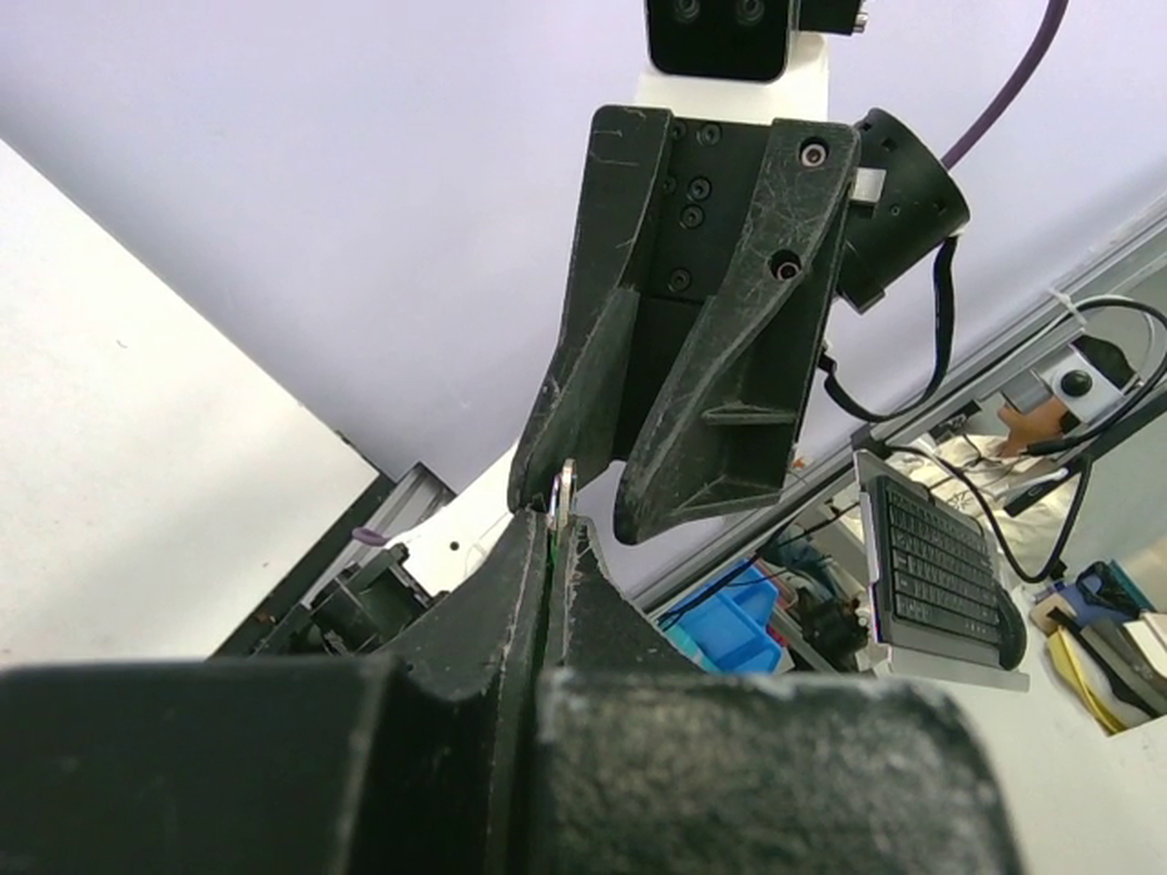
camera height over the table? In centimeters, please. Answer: 51 cm
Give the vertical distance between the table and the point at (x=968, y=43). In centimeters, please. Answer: 65 cm
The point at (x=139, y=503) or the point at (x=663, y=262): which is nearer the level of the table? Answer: The point at (x=139, y=503)
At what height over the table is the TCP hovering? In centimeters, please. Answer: 43 cm
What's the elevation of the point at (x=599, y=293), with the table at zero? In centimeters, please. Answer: 46 cm
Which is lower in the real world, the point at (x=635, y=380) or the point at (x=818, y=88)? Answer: The point at (x=635, y=380)
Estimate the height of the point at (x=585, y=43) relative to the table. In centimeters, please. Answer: 45 cm
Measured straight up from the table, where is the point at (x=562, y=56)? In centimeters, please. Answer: 43 cm
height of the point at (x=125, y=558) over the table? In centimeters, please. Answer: 0 cm
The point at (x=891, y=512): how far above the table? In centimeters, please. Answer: 38 cm
